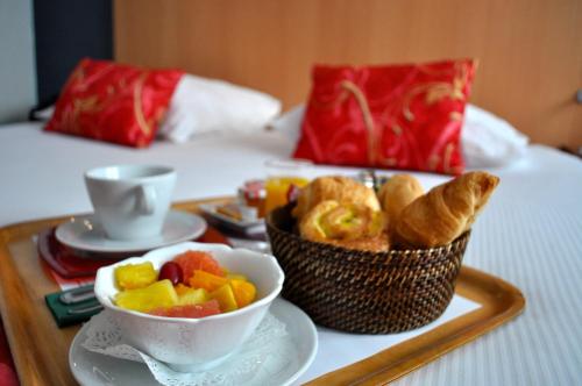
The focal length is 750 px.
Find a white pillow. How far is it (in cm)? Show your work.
Pixel: (474, 136)
Edge pixels: (271, 122), (527, 141)
Apparent size = sqrt((527 - 271)^2 + (141 - 122)^2) = 257 px
Physical size ≈ 53.3 cm
Depth = focal length * physical size / apparent size = 750 * 53.3 / 257 = 155.5 cm
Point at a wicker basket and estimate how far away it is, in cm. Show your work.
Pixel: (364, 280)
Edge pixels: (281, 264), (451, 294)
Apparent size = sqrt((451 - 281)^2 + (294 - 264)^2) = 173 px
Physical size ≈ 16.5 cm
Depth = focal length * physical size / apparent size = 750 * 16.5 / 173 = 71.5 cm
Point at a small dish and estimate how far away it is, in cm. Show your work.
Pixel: (203, 330)
Edge pixels: (119, 326), (282, 286)
Apparent size = sqrt((282 - 119)^2 + (326 - 286)^2) = 168 px
Physical size ≈ 14.0 cm
Depth = focal length * physical size / apparent size = 750 * 14.0 / 168 = 62.5 cm
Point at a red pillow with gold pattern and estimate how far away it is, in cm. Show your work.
Pixel: (389, 115)
Edge pixels: (303, 124), (463, 108)
Apparent size = sqrt((463 - 303)^2 + (124 - 108)^2) = 161 px
Physical size ≈ 33.4 cm
Depth = focal length * physical size / apparent size = 750 * 33.4 / 161 = 155.6 cm
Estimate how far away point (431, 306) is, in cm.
73.5
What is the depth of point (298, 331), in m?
0.69
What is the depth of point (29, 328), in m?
0.71
